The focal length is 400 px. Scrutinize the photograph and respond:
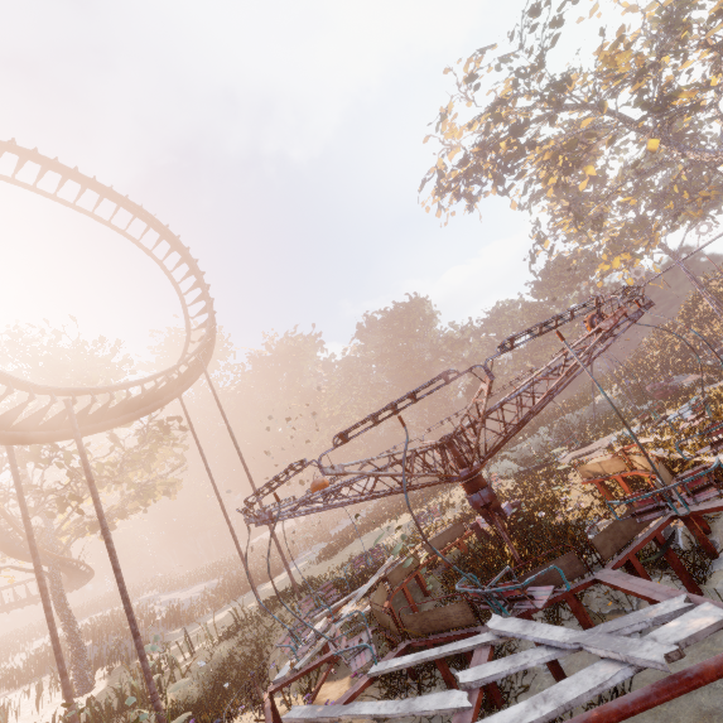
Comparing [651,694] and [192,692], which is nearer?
[651,694]

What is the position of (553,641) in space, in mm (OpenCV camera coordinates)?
(2156, 3163, 4646)

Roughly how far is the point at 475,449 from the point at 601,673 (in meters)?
3.99

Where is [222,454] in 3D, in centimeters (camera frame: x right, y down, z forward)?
(-2292, 1537, 6587)

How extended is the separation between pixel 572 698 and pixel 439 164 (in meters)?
32.9

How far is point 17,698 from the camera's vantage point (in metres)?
21.3

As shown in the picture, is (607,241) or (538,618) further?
(607,241)

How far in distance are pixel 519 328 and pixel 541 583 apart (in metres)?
70.4

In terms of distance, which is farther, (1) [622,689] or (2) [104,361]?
(2) [104,361]

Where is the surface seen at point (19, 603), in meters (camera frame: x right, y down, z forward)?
(-27.33, 19.34, 31.61)

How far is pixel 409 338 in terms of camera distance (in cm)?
6766

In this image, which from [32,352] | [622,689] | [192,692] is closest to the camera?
[622,689]

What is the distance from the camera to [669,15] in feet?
91.8

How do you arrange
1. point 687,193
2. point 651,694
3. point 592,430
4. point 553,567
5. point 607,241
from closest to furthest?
point 651,694
point 553,567
point 592,430
point 687,193
point 607,241

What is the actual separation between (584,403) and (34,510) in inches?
1457

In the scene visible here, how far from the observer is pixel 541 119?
3019 cm

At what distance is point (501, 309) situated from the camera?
73484 millimetres

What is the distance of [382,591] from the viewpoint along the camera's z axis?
10.1 meters

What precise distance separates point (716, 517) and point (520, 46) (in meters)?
29.6

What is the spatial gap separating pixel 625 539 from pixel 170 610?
3137cm

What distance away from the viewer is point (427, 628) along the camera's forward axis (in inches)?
269

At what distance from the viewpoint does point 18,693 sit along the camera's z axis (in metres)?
22.1

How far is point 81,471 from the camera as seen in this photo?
837 inches
